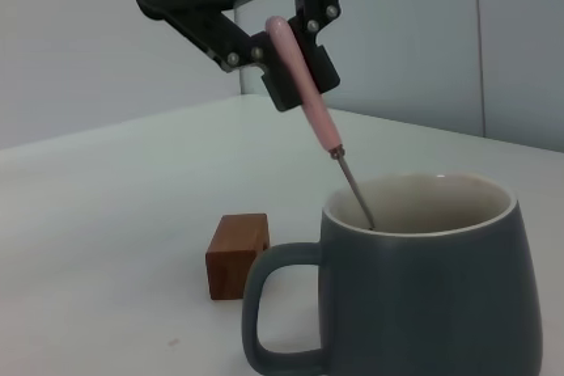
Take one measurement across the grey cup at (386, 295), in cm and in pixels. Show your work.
Actual size: about 12.0 cm
Edge pixels: (244, 295), (537, 295)
Apparent size = 537 - 244 = 293 px
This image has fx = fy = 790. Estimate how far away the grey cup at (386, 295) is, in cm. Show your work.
Depth = focal length * actual size / apparent size = 790 * 12.0 / 293 = 32.4 cm
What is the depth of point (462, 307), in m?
0.300
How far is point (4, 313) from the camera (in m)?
0.472
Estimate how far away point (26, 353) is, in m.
0.422
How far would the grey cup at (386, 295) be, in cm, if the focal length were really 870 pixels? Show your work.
Depth = focal length * actual size / apparent size = 870 * 12.0 / 293 = 35.6 cm
